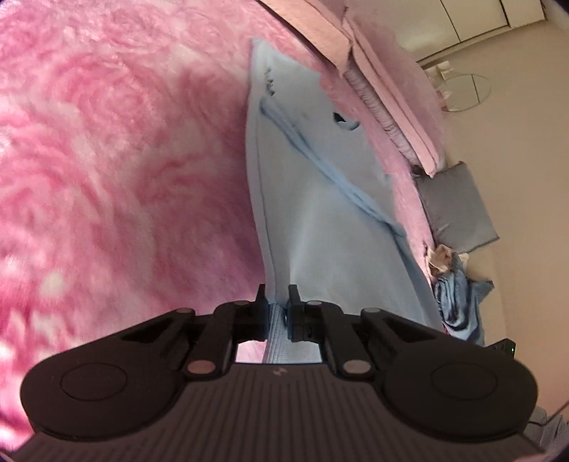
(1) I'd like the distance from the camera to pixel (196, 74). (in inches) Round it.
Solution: ~10 inches
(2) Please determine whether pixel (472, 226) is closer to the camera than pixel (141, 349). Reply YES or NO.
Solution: NO
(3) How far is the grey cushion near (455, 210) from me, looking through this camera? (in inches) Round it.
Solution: ~38 inches
